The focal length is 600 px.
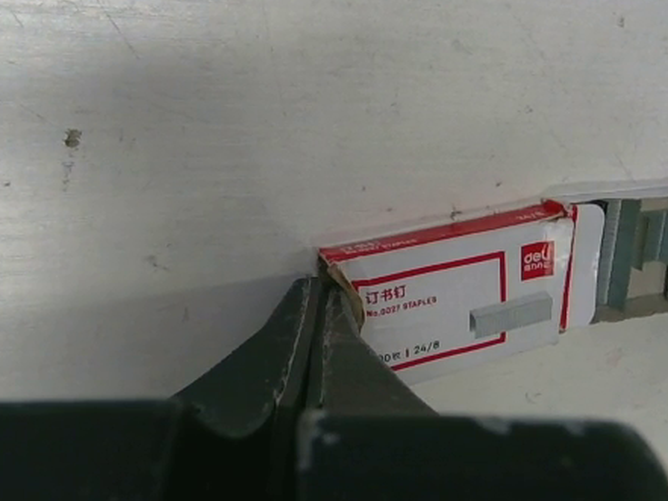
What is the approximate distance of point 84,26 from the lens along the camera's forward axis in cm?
11.8

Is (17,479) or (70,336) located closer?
(17,479)

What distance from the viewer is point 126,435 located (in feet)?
0.108

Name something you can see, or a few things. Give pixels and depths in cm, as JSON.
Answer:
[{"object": "staple box", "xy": [464, 298], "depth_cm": 15.4}]

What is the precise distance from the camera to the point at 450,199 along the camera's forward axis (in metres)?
0.158

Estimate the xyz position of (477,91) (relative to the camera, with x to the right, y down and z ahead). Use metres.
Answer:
(0.037, -0.041, 0.151)

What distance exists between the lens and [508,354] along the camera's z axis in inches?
6.49

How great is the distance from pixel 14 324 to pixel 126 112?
0.053 m

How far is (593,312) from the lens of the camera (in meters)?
0.180

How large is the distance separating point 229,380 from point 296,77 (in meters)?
0.077

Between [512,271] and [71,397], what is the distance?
11.4 centimetres

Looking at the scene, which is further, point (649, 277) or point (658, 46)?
point (649, 277)

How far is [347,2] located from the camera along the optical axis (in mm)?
134

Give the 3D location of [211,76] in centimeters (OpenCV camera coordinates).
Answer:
(-2.7, -3.8, 12.9)

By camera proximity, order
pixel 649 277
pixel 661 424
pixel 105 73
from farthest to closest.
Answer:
pixel 661 424 > pixel 649 277 > pixel 105 73

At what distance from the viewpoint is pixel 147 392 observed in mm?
146

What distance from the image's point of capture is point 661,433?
218mm

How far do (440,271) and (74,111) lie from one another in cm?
9.2
